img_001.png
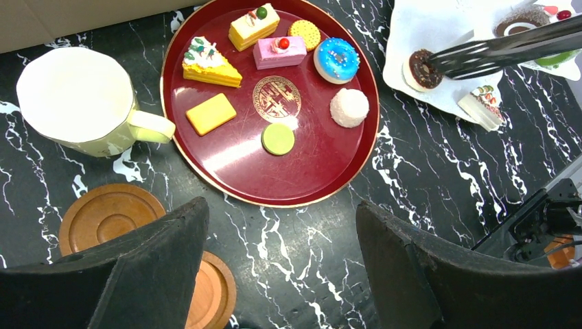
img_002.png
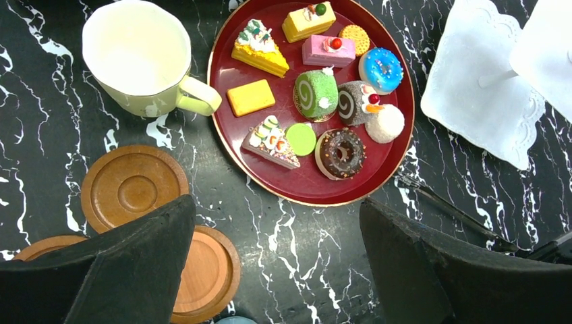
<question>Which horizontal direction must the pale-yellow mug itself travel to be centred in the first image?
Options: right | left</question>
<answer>right</answer>
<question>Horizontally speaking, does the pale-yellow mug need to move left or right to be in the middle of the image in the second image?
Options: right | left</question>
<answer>right</answer>
